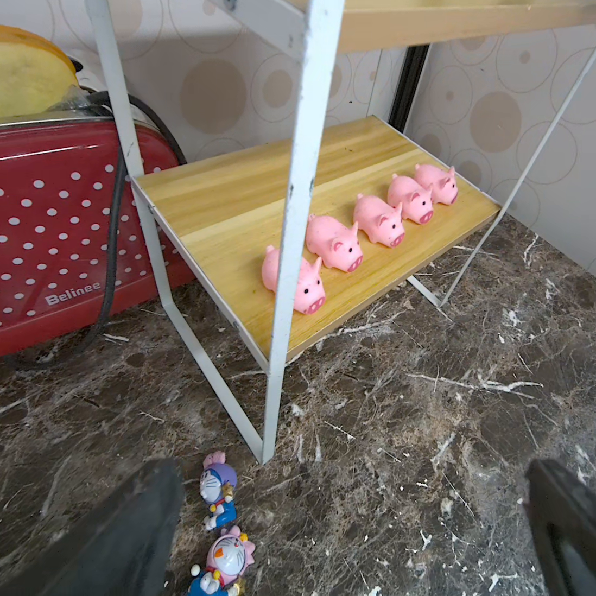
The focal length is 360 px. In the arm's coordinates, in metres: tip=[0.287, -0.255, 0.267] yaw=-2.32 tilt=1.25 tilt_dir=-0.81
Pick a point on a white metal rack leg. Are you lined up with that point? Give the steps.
White metal rack leg: at (436, 300)
Where the gripper would land, going straight down: (286, 593)
Gap right in the image: about 0.170 m
Gap up in the image: about 0.296 m
Image right, in the arm's axes = (cos(yaw), sin(yaw)) = (cos(-2.32), sin(-2.32)) = (-0.681, -0.732)
Image up, in the arm's axes = (-sin(yaw), cos(yaw)) = (0.732, -0.681)
Move = gap right * image right + gap up * image up = 0.170 * (-0.681, -0.732) + 0.296 * (0.732, -0.681) = (0.101, -0.326) m
New position = tip + move = (0.287, -0.255) + (0.101, -0.326) = (0.388, -0.581) m
Length of the move = sqrt(0.101^2 + (-0.326)^2) = 0.341 m
Lined up (within 0.02 m)? 0.341 >= 0.02, so no
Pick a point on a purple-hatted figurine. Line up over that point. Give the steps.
Purple-hatted figurine: at (219, 479)
Where the gripper would land, going straight down: (286, 593)
Gap right in the image: about -0.063 m
Gap up in the image: about 0.063 m
Image right, in the arm's axes = (cos(yaw), sin(yaw)) = (cos(-2.32), sin(-2.32)) = (-0.681, -0.732)
Image up, in the arm's axes = (-sin(yaw), cos(yaw)) = (0.732, -0.681)
Move = gap right * image right + gap up * image up = -0.063 * (-0.681, -0.732) + 0.063 * (0.732, -0.681) = (0.089, 0.003) m
New position = tip + move = (0.287, -0.255) + (0.089, 0.003) = (0.376, -0.252) m
Length of the move = sqrt(0.089^2 + 0.003^2) = 0.089 m
Lined up already (within 0.02 m)? 0.089 >= 0.02, so no
